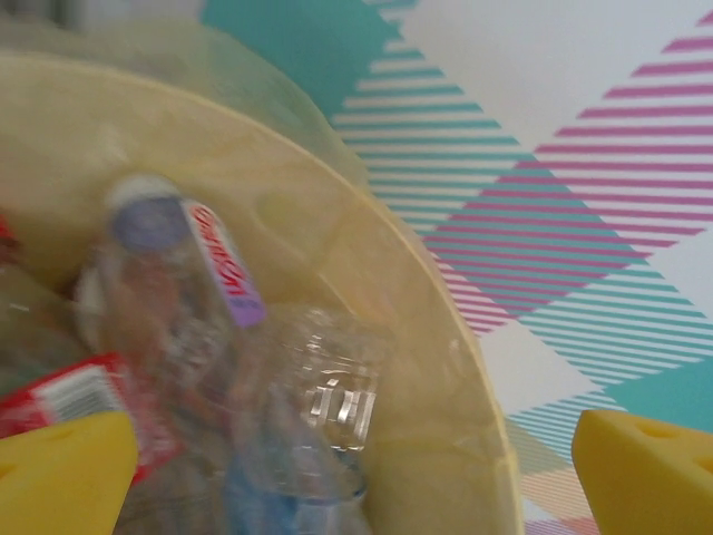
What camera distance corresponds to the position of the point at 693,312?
9.63 inches

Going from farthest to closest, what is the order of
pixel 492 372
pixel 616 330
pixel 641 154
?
pixel 492 372 > pixel 616 330 > pixel 641 154

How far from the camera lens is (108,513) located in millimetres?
84

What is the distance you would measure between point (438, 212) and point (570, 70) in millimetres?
99

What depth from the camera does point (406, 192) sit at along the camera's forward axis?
0.26 m

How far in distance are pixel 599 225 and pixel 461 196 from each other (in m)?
0.07

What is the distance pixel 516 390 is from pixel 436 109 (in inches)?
9.27

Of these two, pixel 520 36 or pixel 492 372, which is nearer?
pixel 520 36

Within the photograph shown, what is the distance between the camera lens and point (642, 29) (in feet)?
0.55

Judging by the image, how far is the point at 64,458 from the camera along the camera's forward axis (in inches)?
2.81

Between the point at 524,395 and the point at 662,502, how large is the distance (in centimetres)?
29.8

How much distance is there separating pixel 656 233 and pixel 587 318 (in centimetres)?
7.2

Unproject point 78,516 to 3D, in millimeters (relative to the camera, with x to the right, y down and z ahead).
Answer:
(-47, 43, 75)

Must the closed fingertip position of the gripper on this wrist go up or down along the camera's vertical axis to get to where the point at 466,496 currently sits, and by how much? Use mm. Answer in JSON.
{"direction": "down", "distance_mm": 56}

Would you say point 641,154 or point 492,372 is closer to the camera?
point 641,154

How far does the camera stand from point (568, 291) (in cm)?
26.5

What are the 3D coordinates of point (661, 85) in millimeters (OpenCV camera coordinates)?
(128, -76, 179)

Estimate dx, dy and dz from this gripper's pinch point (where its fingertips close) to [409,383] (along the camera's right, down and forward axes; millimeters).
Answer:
(26, 17, 105)

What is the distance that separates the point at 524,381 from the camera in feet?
1.10

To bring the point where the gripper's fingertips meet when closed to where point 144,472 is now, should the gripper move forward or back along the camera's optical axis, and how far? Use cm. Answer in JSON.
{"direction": "forward", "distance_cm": 5.7}

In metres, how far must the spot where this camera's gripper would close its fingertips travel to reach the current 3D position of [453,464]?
0.11

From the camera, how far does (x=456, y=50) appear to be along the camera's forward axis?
0.646 feet

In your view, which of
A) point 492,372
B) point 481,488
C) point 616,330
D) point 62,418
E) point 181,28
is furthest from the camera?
point 492,372

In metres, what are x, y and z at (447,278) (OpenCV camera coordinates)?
(0.065, 0.006, 0.291)

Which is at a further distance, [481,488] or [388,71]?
[388,71]

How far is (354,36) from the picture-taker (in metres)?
0.21

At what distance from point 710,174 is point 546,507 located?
0.40m
